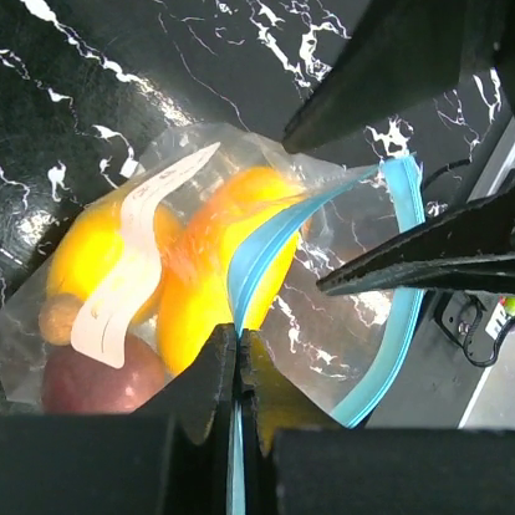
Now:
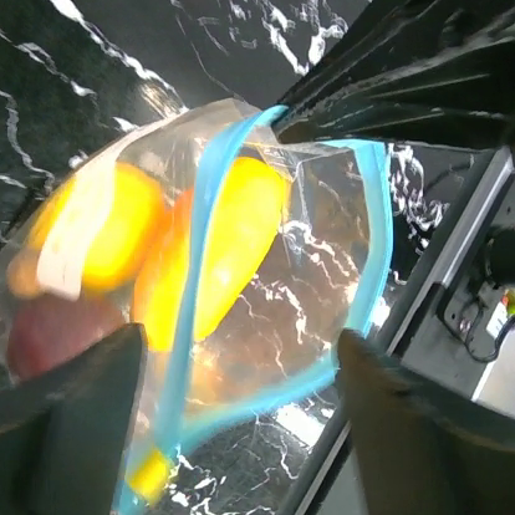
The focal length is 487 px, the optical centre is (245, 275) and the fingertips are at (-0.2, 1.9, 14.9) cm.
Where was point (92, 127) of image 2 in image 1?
[70, 135]
